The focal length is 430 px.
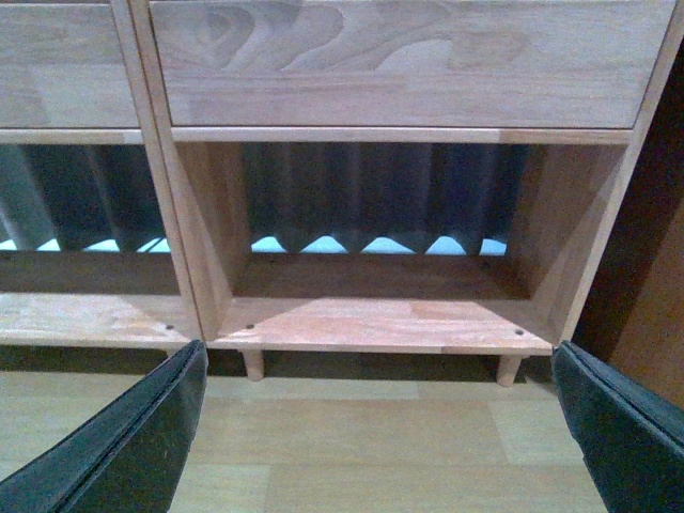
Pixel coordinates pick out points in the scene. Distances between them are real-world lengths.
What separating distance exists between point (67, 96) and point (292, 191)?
44.6 centimetres

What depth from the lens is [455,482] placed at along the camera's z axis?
623mm

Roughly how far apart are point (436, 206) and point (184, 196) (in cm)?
52.7

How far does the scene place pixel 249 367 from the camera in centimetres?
74.1

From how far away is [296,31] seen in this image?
43.0 cm

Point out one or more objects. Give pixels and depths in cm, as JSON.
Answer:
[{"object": "little peg legs", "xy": [252, 366], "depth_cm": 73.3}]

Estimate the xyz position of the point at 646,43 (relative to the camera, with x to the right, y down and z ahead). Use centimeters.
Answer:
(30.7, -22.1, 42.6)

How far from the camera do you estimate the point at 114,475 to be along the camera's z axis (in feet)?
0.220

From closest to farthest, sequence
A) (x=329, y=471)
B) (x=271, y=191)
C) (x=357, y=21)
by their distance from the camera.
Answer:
(x=357, y=21), (x=329, y=471), (x=271, y=191)

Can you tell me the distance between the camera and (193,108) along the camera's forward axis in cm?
47.6

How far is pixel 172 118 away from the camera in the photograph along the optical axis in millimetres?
484

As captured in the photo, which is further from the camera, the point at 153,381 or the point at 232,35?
the point at 232,35

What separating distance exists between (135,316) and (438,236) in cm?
60.8

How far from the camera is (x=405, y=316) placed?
29.02 inches

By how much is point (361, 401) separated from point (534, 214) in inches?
17.75

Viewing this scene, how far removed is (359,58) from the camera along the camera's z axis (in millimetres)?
439

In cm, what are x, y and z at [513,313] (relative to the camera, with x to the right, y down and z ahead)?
(29.6, 9.0, 73.4)

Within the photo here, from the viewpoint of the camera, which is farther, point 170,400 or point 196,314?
point 196,314
